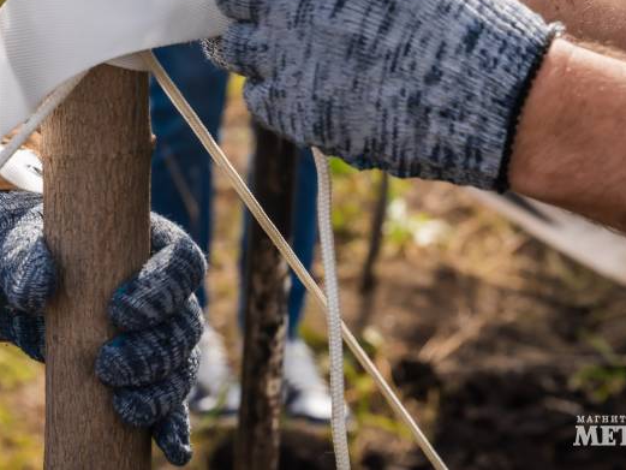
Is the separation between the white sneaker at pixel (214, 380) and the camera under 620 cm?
yes
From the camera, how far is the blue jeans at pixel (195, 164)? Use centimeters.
approx. 272.2 cm
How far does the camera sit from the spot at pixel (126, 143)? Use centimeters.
approx. 159.1 cm
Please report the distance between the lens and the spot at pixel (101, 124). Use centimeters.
approx. 158.2 cm
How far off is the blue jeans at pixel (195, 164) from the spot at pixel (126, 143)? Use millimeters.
approx. 1138 mm
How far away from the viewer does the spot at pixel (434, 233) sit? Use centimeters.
approx. 335.3 cm
